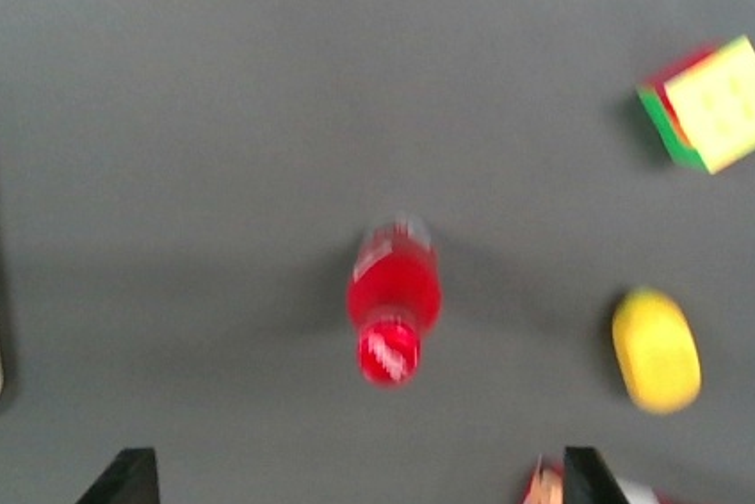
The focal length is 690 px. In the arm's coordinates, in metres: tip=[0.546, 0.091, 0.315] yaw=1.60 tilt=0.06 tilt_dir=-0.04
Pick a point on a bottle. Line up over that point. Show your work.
Bottle: at (394, 285)
Where the gripper would land: (386, 210)
Gap right in the picture ≈ 0.007 m
Gap up in the picture ≈ -0.017 m
Picture right, in the arm's axes = (cos(yaw), sin(yaw)) = (cos(1.60), sin(1.60)) = (-0.029, 1.000)
Picture up, in the arm's axes = (-sin(yaw), cos(yaw)) = (-1.000, -0.029)
Move = gap right × picture right + gap up × picture up = 0.007 × (-0.029, 1.000) + (-0.017) × (-1.000, -0.029) = (0.017, 0.007) m
Target = tip + move = (0.546, 0.091) + (0.017, 0.007) = (0.563, 0.098) m
Distance to move = √(0.017² + 0.007²) = 0.018 m
Lined up already (within 0.02 m)? 0.018 < 0.02, so yes
